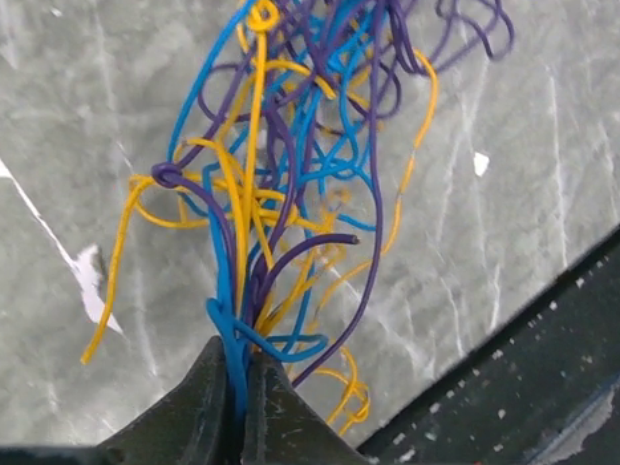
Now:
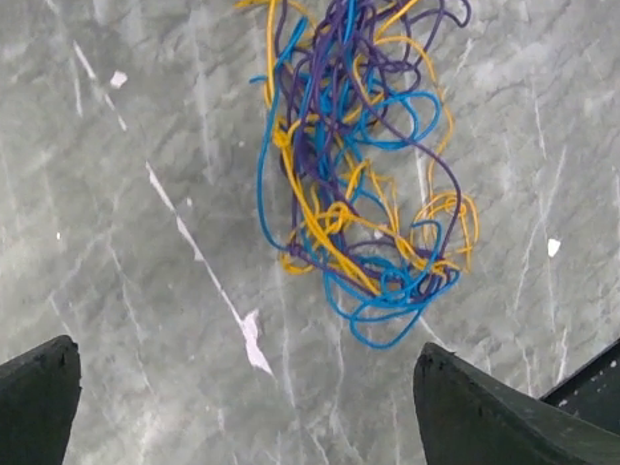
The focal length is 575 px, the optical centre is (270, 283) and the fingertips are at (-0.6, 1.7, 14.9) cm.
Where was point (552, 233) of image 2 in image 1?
[479, 146]
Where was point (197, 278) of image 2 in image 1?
[2, 202]
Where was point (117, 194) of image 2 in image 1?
out of view
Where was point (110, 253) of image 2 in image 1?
out of view
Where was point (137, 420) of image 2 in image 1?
out of view
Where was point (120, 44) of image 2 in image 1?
out of view
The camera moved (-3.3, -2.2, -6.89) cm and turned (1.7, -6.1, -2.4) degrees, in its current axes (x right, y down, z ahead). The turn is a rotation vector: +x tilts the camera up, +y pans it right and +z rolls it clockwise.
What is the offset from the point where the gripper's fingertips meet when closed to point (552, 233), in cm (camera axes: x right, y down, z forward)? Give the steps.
In image 1: (479, 146)
Lens distortion: small
Without the rotation = (479, 146) rotated by (-1.7, 6.1, 2.4) degrees = (555, 168)
Shift in y = 168 - 233 = -65 px
Pixels from centre = 168 - 283 = -115 px
Depth = (focal length * move down - pixels from centre * move ahead) / shift = (575 * (-2.2) - (-115) * (-6.89)) / (-65) = (-1265 - 792.35) / (-65) = -2057.35 / (-65) = 31.7 cm
Right of the camera: about 15.7 cm
Down from the camera: about -2.8 cm
Offset = (right, down, depth) - fingertips = (15.7, -2.8, 31.7) - (-0.6, 1.7, 14.9) = (16.3, -4.5, 16.8) cm
Between the fingers? no
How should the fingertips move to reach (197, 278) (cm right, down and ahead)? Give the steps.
In image 1: (2, 202)
Lens distortion: small
Without the rotation = (2, 202) rotated by (-1.7, 6.1, 2.4) degrees = (77, 213)
Shift in x = 77 - 197 = -120 px
Pixels from centre = 77 - 270 = -193 px
Depth = (focal length * move right - pixels from centre * move ahead) / shift = (575 * (-3.3) - (-193) * (-6.89)) / (-120) = (-1897.5 - 1329.77) / (-120) = -3227.27 / (-120) = 26.9 cm
Right of the camera = (x - centre x) * depth / focal length = (197 - 270) * 26.9 / 575 = -3.4 cm
Down from the camera = (y - centre y) * depth / focal length = (278 - 283) * 26.9 / 575 = -0.2 cm
Offset = (right, down, depth) - fingertips = (-3.4, -0.2, 26.9) - (-0.6, 1.7, 14.9) = (-2.8, -1.9, 12.0) cm
Between the fingers? no
